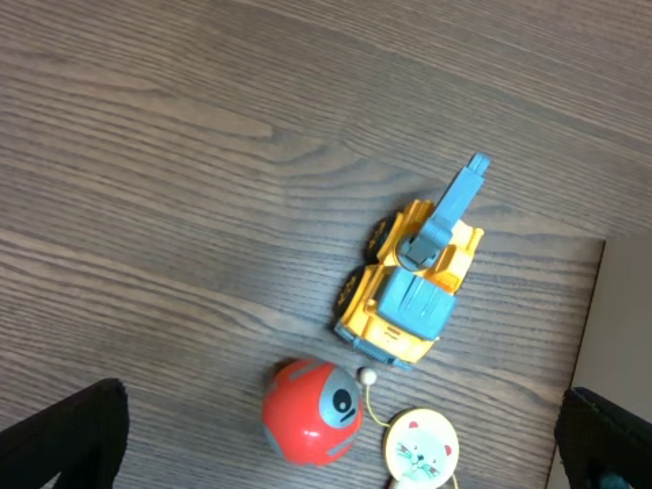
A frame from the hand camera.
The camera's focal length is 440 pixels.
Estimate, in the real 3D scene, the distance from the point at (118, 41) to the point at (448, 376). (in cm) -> 32.6 cm
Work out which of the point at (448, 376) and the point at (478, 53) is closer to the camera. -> The point at (448, 376)
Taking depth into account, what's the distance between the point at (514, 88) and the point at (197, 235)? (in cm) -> 26.7 cm
